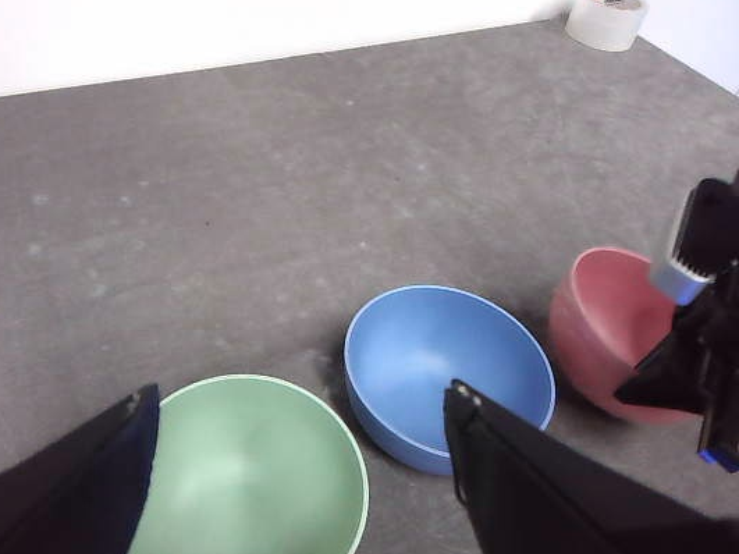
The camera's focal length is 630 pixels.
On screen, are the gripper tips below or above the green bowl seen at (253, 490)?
above
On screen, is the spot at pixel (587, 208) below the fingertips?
no
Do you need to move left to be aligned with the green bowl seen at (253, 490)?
yes
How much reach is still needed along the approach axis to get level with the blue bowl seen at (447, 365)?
about 13.4 inches
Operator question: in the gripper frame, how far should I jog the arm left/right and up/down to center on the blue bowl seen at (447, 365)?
right 4.6 inches, down 7.0 inches
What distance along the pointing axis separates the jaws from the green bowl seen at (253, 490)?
about 9.5 inches
